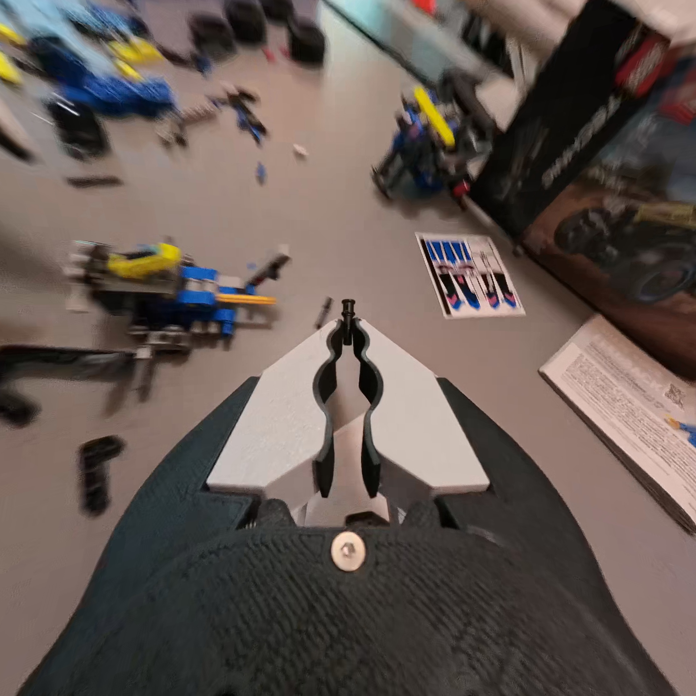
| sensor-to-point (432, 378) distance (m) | 0.094 |
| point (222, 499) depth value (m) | 0.061 |
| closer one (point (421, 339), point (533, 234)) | point (421, 339) |
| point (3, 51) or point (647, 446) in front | point (647, 446) |
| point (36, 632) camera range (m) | 0.115 |
